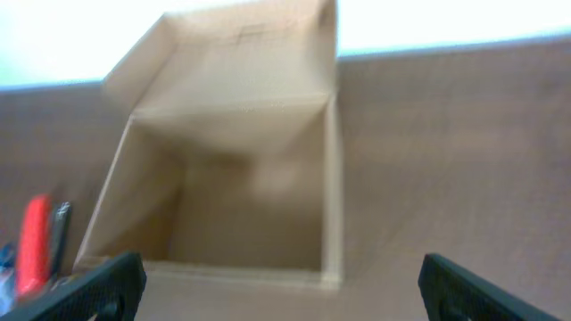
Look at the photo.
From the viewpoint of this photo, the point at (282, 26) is 31.8 centimeters away.
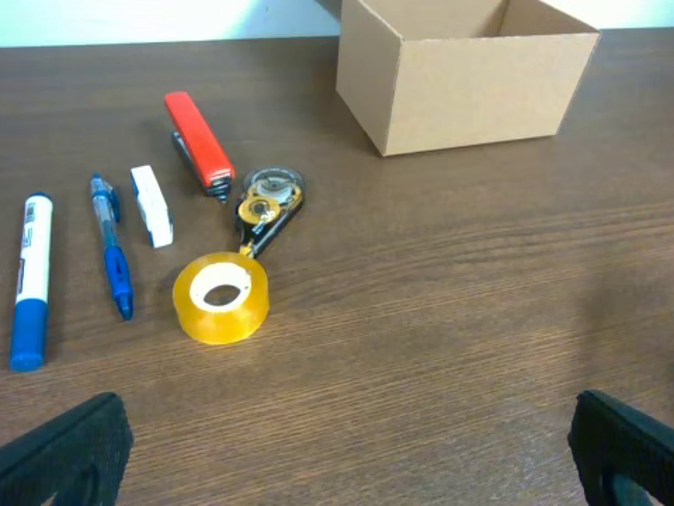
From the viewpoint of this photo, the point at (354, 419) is 23.6 centimeters away.
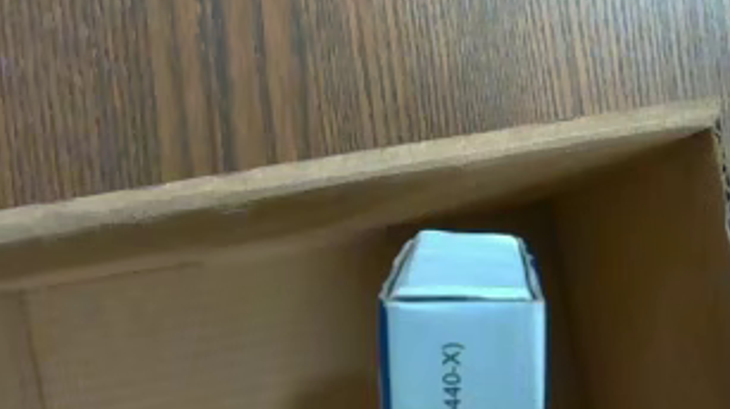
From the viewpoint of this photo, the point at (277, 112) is 19.7 centimeters away.
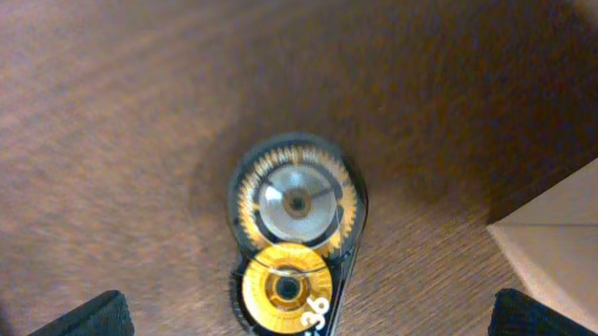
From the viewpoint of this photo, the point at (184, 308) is 14.0 centimeters away.
